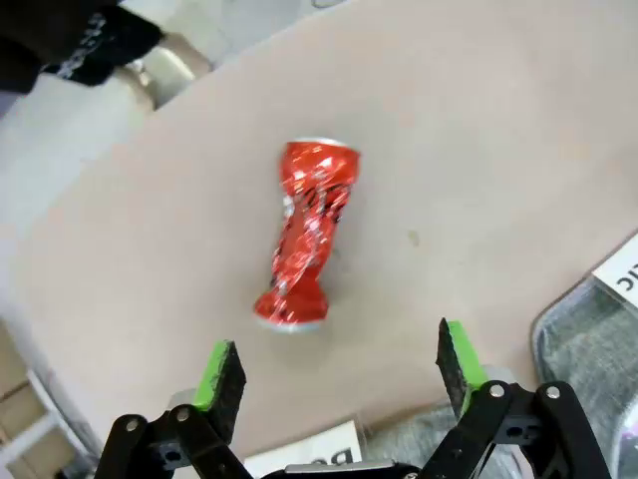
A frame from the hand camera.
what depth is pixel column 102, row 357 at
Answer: 0.284 m from the camera.
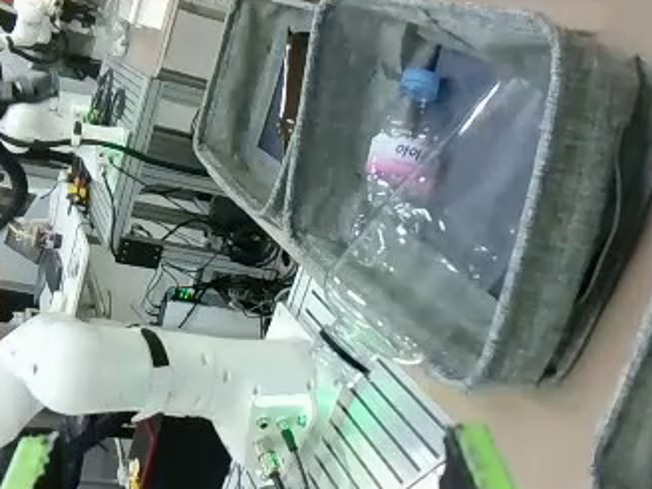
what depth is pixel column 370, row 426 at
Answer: 0.846 m from the camera.
